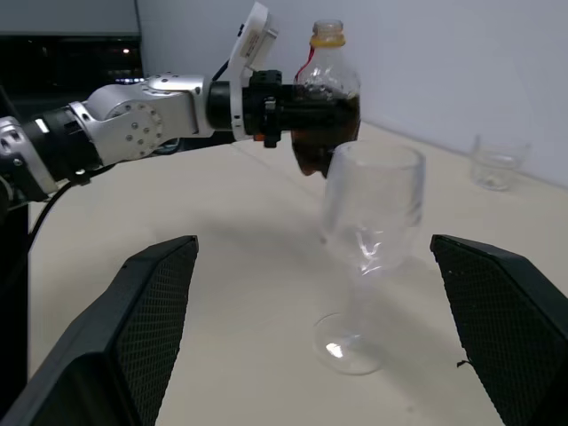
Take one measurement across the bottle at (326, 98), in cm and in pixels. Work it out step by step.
Physical size: about 5.6 cm
Endpoints: (298, 97), (359, 100)
Size in the image = sqrt((359 - 298)^2 + (100 - 97)^2) = 61 px
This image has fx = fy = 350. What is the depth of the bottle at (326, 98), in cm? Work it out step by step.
Depth = focal length * physical size / size in the image = 350 * 5.6 / 61 = 32.1 cm
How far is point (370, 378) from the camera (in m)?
0.274
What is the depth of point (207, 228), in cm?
47.0
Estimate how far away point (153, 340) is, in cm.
7.0
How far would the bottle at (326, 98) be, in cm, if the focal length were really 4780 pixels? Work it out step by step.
Depth = focal length * physical size / size in the image = 4780 * 5.6 / 61 = 438.8 cm
